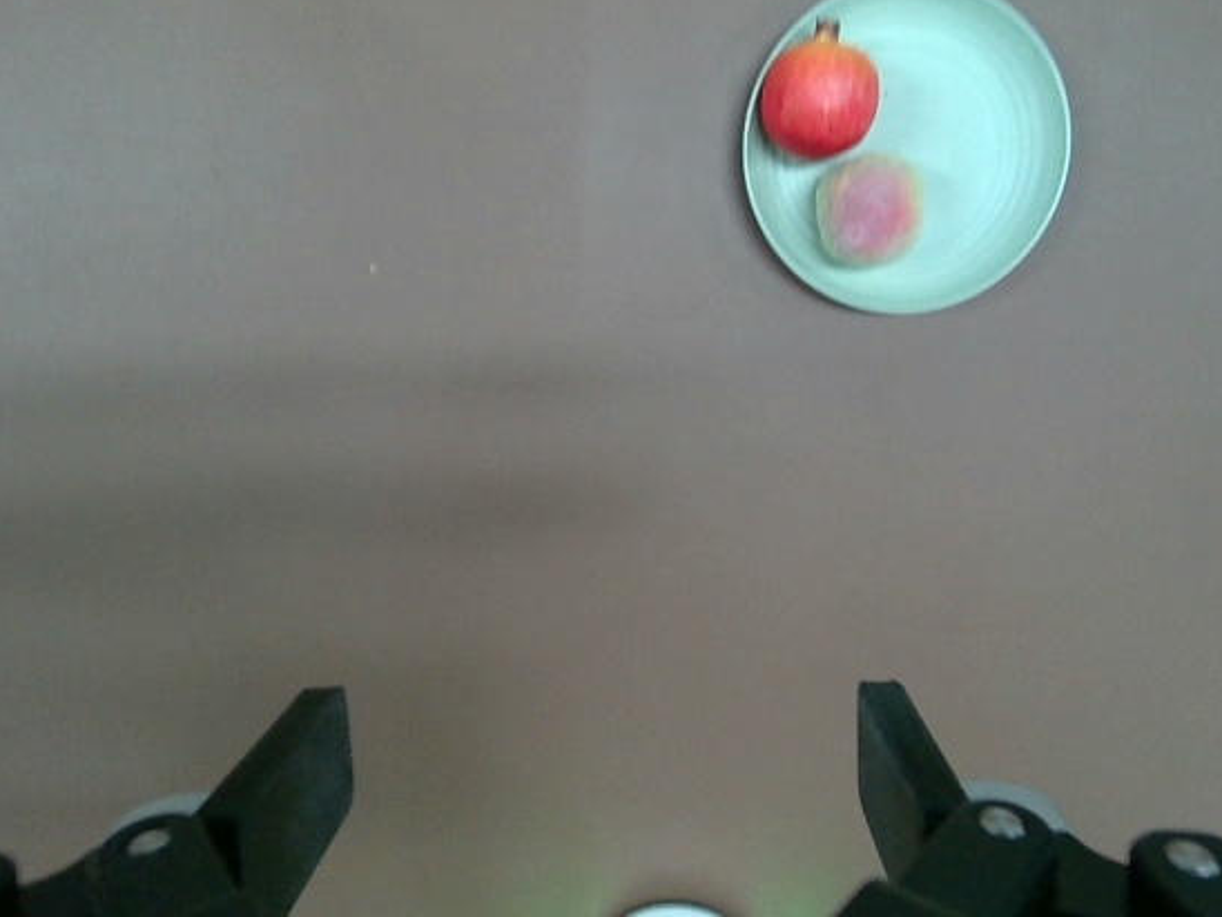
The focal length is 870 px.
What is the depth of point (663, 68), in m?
0.610
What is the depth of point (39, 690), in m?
0.695
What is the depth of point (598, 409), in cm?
65.1
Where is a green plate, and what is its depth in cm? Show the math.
Pixel: (975, 112)
Endpoints: (743, 143), (1069, 143)
Apparent size = 1069 − 743 = 326 px
Physical size ≈ 22.8 cm
Distance from the camera = focal length × physical size / apparent size = 870 × 22.8 / 326 = 60.8 cm
